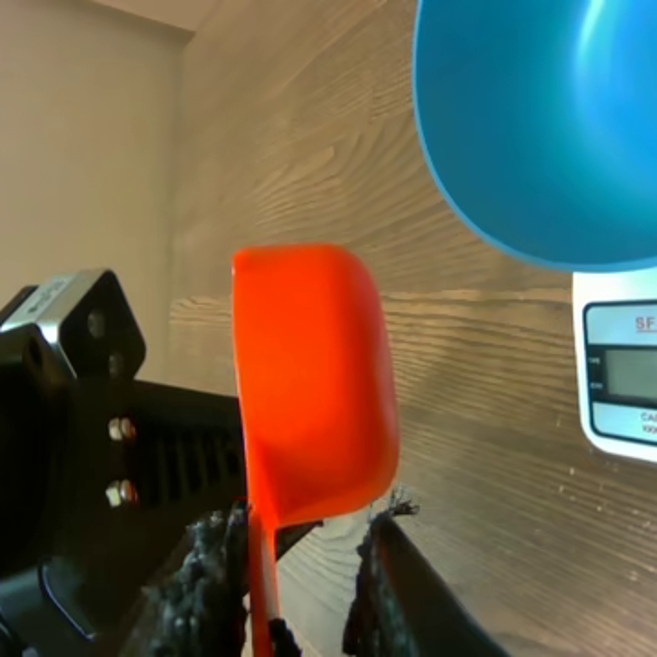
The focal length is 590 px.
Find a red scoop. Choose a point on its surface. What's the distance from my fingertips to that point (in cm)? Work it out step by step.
Where the fingertips would meet: at (307, 543), depth ≈ 9.5 cm
Red scoop: at (314, 365), depth ≈ 11.1 cm
Forward = object depth - fingertip depth = 11.1 - 9.5 = 1.6 cm
Right of the fingertips ≈ 0.1 cm
Down from the fingertips ≈ -2.7 cm
Total distance = √(forward² + right² + down²) = √(1.6² + 0.1² + (-2.7)²) = 3.1 cm
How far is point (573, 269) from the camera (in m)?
0.158
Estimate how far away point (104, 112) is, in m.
0.813
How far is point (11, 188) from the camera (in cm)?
76.0
